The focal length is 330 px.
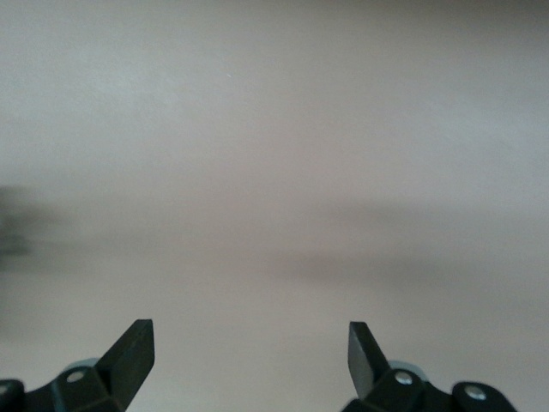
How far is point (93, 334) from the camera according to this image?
528mm

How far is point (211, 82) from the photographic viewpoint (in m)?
0.449

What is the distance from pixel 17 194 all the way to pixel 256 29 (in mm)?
418

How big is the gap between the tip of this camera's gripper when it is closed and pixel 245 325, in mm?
381

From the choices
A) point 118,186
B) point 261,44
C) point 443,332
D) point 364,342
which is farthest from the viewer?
point 443,332

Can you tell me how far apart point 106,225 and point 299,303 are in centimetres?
31.4

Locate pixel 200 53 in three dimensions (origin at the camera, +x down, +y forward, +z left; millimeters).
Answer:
(-205, 441, 102)

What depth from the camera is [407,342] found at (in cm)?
52.3

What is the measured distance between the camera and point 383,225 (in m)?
0.486

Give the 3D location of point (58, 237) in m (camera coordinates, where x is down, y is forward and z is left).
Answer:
(0.045, 0.496, 0.329)

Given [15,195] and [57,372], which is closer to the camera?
[15,195]

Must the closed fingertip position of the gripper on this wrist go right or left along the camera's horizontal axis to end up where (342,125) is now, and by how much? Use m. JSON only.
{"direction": "right", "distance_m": 0.102}

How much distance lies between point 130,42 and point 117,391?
0.454 meters

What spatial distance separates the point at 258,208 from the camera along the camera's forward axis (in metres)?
0.483

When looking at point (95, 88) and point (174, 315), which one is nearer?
point (95, 88)

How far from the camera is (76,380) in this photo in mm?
102

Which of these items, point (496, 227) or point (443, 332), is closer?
point (496, 227)

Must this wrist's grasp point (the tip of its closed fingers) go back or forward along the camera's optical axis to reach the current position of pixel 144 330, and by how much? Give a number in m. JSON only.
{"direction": "back", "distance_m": 0.026}

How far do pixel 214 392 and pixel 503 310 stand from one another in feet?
1.574

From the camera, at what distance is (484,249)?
49.1 centimetres

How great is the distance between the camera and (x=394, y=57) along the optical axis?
439mm

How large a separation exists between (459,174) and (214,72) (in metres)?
0.370

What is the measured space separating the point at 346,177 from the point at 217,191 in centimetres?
18.5

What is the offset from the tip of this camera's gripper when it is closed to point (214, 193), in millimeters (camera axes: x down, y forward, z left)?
(-80, 316, 78)

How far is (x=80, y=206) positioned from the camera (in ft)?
1.596

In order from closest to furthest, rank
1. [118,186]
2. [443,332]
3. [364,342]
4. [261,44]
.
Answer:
[364,342]
[261,44]
[118,186]
[443,332]

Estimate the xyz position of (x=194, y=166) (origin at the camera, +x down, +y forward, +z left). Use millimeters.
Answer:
(-57, 472, 117)
